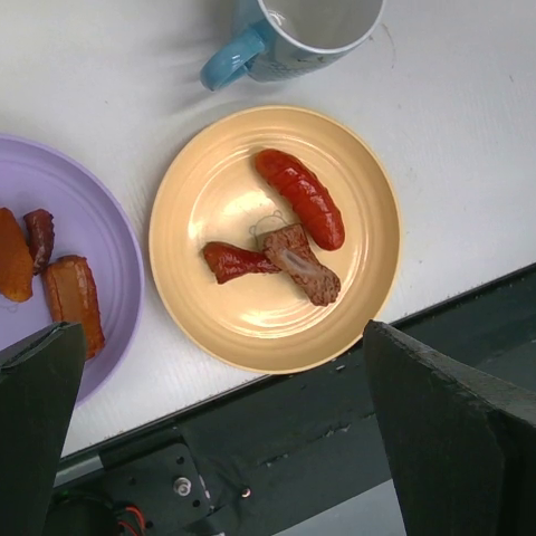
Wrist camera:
Quick check: is the yellow plate @ (250,318) left or right of the hand in the frame?
right
If we want the gripper farther from the red sausage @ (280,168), do we nudge it right or left?
left
Would the gripper's fingertips stop short of the red sausage on a forward move of 40 cm? True or false?
false
To be placed on the red sausage, does the yellow plate @ (250,318) have to go down or up in the frame?
up
